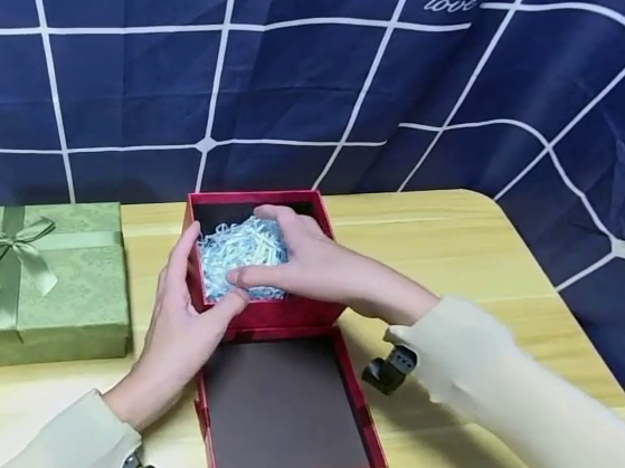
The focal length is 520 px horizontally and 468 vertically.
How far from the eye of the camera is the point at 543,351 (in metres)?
0.667

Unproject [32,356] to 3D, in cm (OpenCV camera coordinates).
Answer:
(-25.5, 12.8, 43.9)

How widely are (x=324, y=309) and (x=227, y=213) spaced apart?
16.1cm

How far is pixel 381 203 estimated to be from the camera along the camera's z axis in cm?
74.9

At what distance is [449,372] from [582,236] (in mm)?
353

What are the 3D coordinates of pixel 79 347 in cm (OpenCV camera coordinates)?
(-21.2, 11.8, 44.8)

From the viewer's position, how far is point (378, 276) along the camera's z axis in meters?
0.442

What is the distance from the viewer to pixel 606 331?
68.6 cm

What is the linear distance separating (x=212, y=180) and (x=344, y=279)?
267mm

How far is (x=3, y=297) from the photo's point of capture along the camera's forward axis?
1.324 feet

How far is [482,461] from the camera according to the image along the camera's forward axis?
547 mm

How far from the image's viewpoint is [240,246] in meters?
0.536

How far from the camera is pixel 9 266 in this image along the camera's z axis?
0.420 m

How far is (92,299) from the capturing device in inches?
16.88

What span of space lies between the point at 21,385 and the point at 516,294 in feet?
1.900

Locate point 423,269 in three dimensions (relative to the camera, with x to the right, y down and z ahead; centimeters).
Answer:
(12.9, 4.8, 69.0)

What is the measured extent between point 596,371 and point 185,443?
0.459 metres
